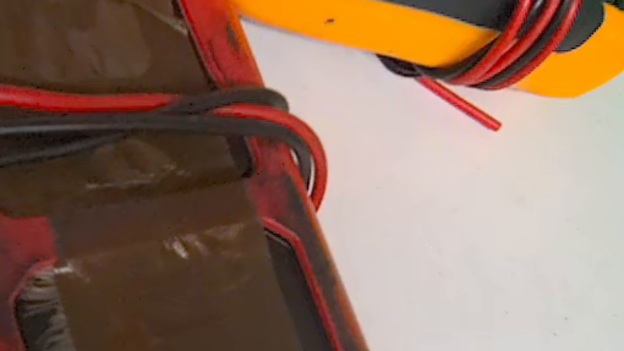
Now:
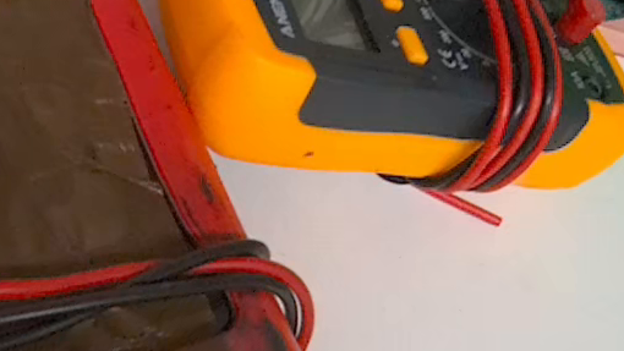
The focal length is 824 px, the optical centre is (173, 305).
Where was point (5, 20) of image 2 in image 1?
out of view
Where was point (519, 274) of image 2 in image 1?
[512, 181]
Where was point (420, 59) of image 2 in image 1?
out of view
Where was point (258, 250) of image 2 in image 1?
[279, 102]
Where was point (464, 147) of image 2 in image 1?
[481, 35]
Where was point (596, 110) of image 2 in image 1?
[610, 15]
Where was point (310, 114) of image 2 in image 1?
out of view
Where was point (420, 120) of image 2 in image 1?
out of view
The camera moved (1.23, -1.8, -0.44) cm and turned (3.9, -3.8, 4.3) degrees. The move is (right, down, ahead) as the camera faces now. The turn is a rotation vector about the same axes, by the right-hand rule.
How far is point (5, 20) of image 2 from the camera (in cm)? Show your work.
Match in image 1: out of view, so can't triangulate
Estimated depth ≈ 17.1 cm
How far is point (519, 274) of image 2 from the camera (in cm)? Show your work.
Match in image 1: (512, 181)
Lens distortion: small, but non-square pixels can throw off triangulation
Estimated depth ≈ 24.7 cm
